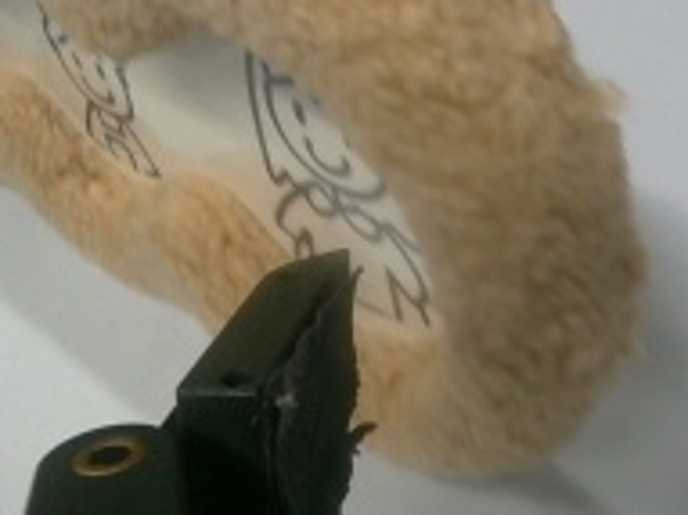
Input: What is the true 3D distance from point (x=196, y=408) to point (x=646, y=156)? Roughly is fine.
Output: That's roughly 18cm.
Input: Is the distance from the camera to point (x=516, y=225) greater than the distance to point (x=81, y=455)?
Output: Yes.
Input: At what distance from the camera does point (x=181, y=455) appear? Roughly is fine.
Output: 7cm.
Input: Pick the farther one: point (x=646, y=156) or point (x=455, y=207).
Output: I think point (x=646, y=156).
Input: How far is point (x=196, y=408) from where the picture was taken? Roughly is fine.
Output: The depth is 7cm.
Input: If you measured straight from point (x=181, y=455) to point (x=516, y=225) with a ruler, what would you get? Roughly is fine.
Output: They're about 5cm apart.
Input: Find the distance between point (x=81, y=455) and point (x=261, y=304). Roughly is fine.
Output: 3cm
